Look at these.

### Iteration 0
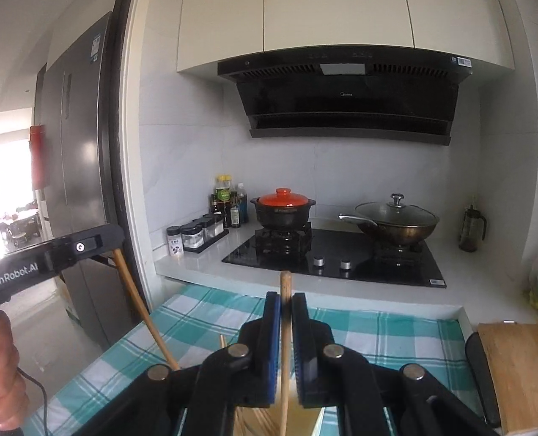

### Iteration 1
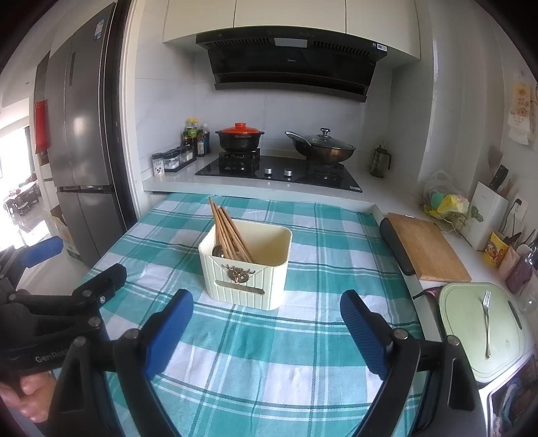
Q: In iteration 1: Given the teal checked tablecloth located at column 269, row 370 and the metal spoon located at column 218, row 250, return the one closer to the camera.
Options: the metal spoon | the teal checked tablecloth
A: the teal checked tablecloth
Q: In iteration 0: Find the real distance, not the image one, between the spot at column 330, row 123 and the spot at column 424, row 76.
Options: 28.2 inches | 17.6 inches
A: 17.6 inches
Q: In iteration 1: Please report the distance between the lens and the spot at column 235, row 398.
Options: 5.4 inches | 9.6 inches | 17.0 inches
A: 9.6 inches
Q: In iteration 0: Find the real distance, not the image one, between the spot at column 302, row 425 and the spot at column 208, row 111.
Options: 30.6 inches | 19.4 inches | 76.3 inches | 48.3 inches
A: 48.3 inches
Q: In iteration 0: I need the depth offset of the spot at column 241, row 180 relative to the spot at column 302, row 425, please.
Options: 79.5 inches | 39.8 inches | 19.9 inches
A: 39.8 inches
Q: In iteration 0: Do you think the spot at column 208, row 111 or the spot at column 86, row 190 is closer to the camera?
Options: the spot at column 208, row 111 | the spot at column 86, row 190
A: the spot at column 86, row 190
